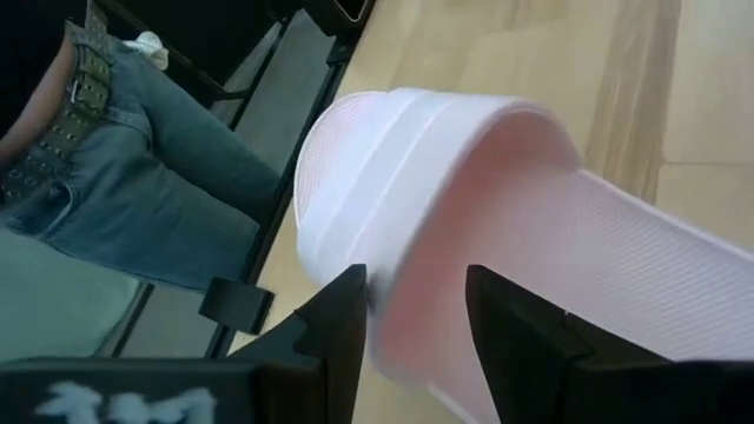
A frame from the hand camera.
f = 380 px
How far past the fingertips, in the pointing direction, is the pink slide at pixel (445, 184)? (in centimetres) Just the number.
1.0
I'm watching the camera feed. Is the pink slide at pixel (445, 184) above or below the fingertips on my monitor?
Above.
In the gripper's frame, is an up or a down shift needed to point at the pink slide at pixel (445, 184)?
up
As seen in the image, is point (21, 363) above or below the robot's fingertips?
Below.
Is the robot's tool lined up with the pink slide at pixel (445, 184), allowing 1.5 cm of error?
No.
